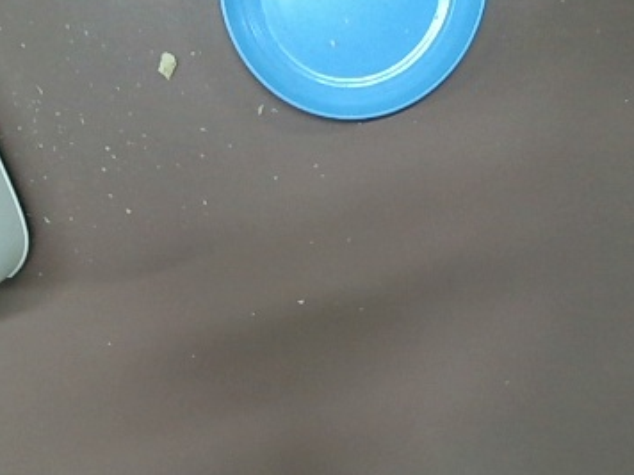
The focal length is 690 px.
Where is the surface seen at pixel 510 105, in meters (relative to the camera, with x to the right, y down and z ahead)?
(0.157, -0.107, 0.574)

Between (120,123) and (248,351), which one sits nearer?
(120,123)

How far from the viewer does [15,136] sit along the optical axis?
55.9 cm

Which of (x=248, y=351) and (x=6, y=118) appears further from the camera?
(x=248, y=351)

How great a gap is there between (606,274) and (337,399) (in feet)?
0.87

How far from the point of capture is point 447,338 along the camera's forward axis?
62.4 cm

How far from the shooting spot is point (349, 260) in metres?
0.60

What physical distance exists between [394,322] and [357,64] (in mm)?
225

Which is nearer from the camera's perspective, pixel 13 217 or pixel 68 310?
pixel 13 217

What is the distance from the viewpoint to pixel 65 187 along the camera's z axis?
0.57 metres

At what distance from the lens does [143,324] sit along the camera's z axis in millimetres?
607

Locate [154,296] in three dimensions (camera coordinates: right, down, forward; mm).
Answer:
(-144, 52, 601)

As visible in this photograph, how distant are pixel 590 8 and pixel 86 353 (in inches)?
20.19

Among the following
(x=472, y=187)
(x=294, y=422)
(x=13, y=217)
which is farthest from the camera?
(x=294, y=422)

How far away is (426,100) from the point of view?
569 mm

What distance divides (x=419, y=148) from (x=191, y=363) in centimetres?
27.7

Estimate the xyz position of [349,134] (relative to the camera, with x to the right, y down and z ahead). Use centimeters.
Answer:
(2.7, -8.4, 57.3)

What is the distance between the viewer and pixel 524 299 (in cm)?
61.8

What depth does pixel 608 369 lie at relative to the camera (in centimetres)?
63.9

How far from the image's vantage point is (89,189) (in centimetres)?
57.3

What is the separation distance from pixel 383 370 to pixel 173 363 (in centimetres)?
19.2

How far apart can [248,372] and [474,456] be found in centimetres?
23.3

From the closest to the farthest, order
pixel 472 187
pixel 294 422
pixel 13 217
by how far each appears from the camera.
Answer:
1. pixel 13 217
2. pixel 472 187
3. pixel 294 422
